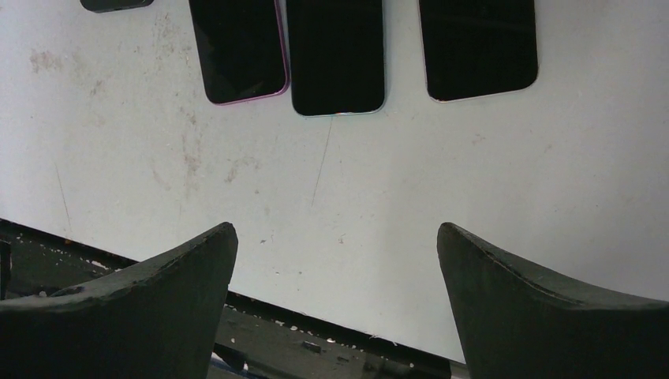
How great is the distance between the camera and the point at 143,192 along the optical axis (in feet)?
1.00

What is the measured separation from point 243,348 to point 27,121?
298 millimetres

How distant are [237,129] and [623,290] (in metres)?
0.30

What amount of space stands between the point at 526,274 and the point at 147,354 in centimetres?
9.7

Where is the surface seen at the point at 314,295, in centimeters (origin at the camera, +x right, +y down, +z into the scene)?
(-1.9, 8.7, 28.2)

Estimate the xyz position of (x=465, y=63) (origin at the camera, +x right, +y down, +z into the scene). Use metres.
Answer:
(0.085, -0.084, 0.225)

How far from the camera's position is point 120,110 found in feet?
0.98

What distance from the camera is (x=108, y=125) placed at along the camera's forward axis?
0.992ft

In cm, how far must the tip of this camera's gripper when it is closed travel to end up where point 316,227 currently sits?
12.4

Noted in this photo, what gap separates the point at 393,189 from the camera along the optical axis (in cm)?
25.4

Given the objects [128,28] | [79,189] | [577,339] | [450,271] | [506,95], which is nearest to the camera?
[577,339]

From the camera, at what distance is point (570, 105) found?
22.0 centimetres

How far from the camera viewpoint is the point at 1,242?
347mm

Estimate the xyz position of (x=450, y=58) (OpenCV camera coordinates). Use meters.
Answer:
(0.075, -0.088, 0.226)

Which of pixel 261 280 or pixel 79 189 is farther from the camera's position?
pixel 79 189

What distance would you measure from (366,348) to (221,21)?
0.28 meters

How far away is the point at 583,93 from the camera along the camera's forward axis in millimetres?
217

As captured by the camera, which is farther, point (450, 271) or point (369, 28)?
point (369, 28)

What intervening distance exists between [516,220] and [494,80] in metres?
0.10

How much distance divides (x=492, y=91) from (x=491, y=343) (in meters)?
0.18

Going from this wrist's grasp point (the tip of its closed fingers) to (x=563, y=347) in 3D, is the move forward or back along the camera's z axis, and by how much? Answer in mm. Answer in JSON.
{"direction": "back", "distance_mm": 84}

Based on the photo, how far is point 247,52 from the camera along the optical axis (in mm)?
257

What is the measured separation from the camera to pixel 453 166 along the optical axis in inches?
9.53

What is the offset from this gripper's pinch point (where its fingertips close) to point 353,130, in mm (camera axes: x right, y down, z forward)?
(12, -62, 105)

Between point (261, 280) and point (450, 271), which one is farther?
point (261, 280)

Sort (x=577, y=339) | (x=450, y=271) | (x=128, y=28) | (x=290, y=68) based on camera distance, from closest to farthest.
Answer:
(x=577, y=339) < (x=450, y=271) < (x=290, y=68) < (x=128, y=28)

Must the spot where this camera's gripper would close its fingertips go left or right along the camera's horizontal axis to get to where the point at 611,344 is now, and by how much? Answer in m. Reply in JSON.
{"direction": "right", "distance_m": 0.045}
